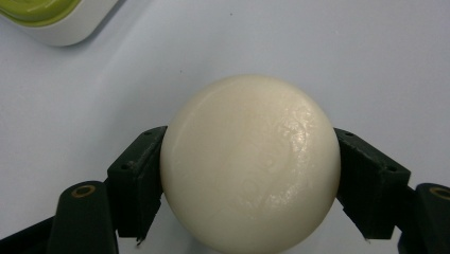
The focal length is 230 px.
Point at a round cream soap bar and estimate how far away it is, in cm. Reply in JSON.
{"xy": [251, 159], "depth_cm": 7.3}
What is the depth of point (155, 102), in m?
0.144
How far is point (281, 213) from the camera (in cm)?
7.0
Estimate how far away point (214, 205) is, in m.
0.072
